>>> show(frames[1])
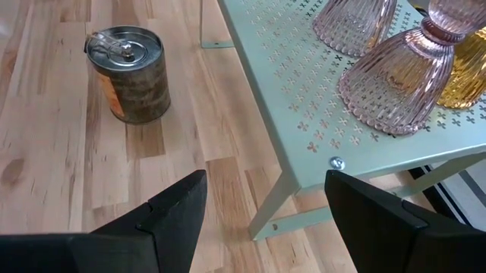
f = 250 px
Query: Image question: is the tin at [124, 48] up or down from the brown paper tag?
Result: up
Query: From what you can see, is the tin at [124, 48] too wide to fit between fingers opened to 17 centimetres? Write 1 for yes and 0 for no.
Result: 0
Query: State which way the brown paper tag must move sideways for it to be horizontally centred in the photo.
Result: right
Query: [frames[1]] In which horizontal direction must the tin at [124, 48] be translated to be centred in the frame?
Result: right
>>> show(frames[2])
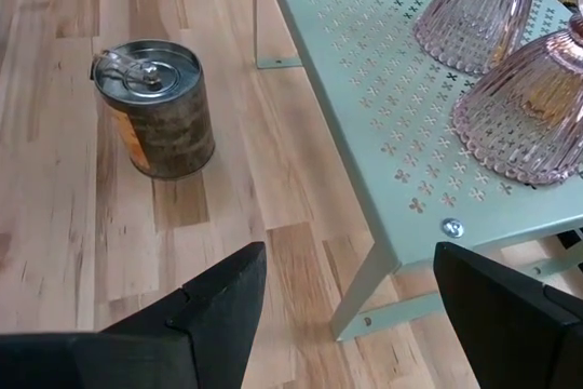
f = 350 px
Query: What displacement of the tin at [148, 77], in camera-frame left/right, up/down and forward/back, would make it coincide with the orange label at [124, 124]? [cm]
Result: left: 1.9 centimetres, down: 3.4 centimetres, forward: 0.2 centimetres
